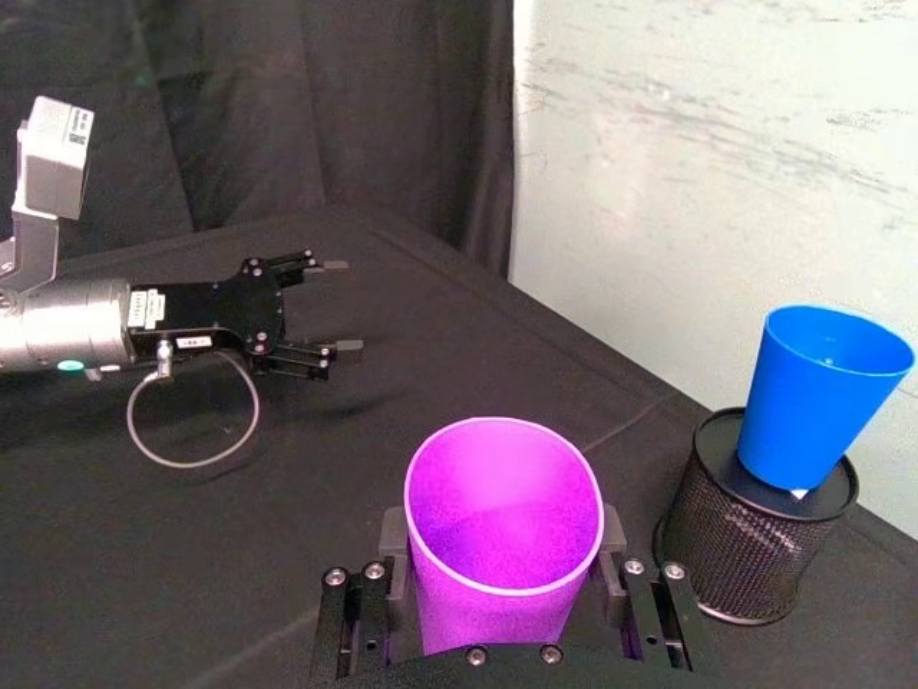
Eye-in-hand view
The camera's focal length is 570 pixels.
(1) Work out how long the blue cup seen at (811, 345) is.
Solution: 92 mm
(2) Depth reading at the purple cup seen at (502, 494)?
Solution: 173 mm
